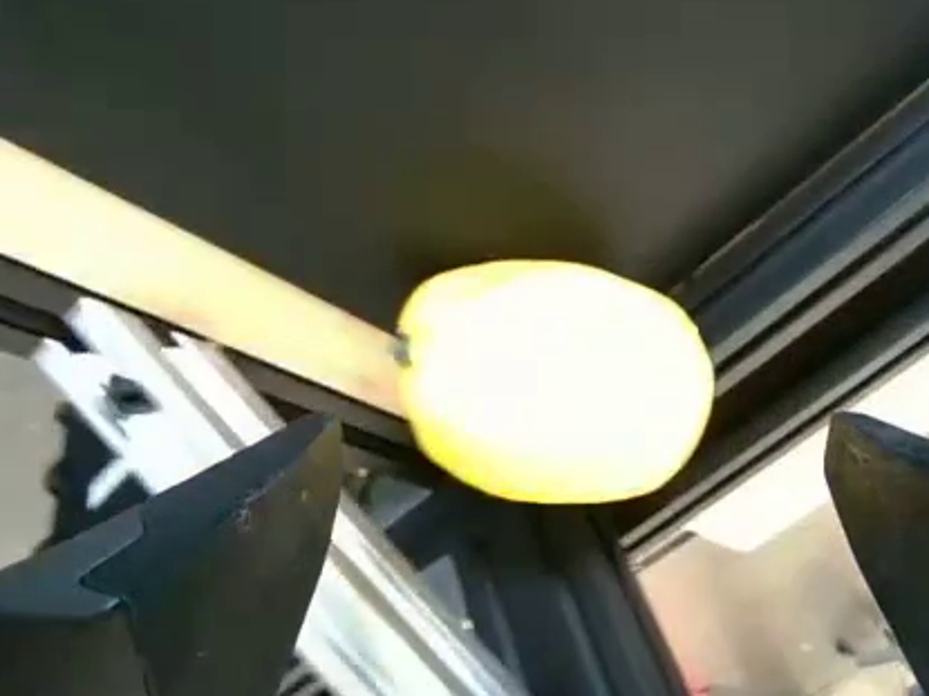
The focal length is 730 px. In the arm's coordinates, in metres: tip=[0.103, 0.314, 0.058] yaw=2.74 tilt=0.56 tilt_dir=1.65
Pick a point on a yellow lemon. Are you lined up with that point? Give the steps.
Yellow lemon: at (554, 386)
Where the gripper would land: (498, 200)
Error right in the picture ≈ 0.002 m
Error up in the picture ≈ -0.020 m
Picture right, in the arm's axes = (cos(yaw), sin(yaw)) = (cos(2.74), sin(2.74)) = (-0.920, 0.391)
Picture up, in the arm's axes = (-sin(yaw), cos(yaw)) = (-0.391, -0.920)
Move = error right × picture right + error up × picture up = 0.002 × (-0.920, 0.391) + (-0.020) × (-0.391, -0.920) = (0.006, 0.019) m
Target = tip + move = (0.103, 0.314) + (0.006, 0.019) = (0.109, 0.333) m
Length of the move = √(0.006² + 0.019²) = 0.01992 m
Lined up (within 0.02 m)? 0.01992 < 0.02, so yes
